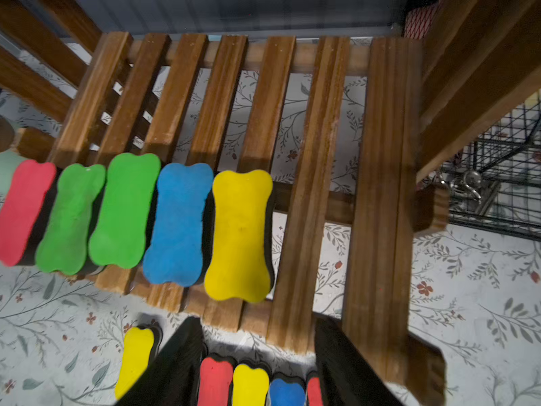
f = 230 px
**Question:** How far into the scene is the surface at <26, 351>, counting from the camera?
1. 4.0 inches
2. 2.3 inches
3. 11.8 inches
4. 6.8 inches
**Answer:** 3

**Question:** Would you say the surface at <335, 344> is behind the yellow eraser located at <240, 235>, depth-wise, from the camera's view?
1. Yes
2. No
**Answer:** 2

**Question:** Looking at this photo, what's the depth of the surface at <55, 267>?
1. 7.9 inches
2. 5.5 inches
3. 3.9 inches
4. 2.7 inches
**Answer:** 2

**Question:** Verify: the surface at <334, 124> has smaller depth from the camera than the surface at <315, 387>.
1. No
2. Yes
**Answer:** 2

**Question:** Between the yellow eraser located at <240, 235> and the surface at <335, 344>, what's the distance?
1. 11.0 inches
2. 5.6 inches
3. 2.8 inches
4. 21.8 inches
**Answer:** 3

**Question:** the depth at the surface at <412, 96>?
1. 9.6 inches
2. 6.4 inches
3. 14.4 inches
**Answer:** 2

